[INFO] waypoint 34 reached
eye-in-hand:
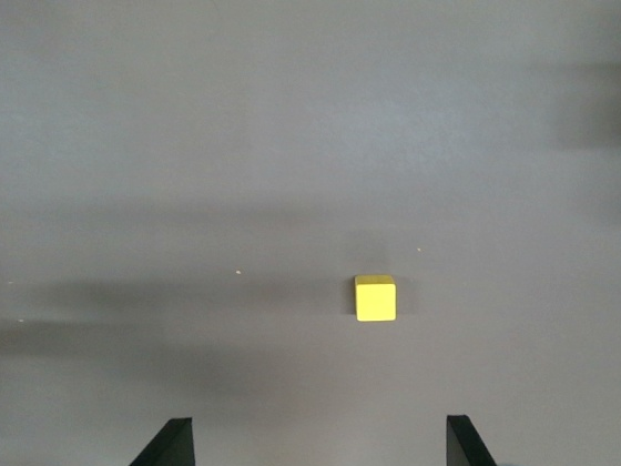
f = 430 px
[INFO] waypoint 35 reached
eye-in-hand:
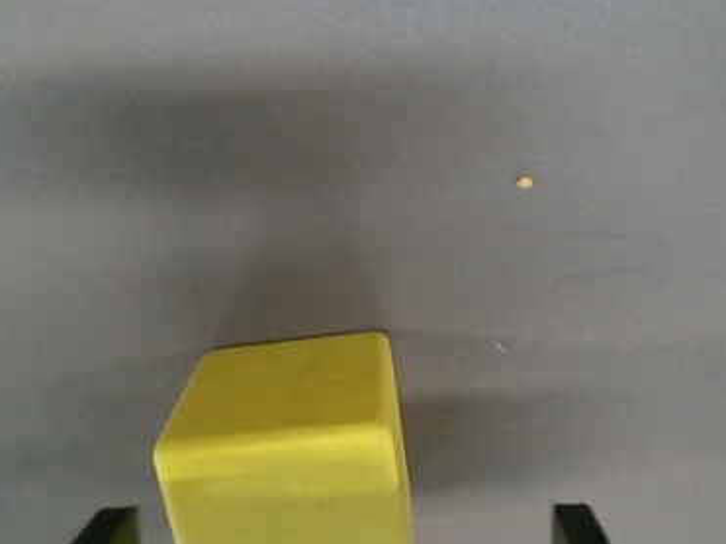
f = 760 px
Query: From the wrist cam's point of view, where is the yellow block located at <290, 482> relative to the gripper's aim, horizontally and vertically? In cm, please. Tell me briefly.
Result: 1.1 cm left and 1.4 cm up.
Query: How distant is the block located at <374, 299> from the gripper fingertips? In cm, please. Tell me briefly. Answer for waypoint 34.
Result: About 38.6 cm.
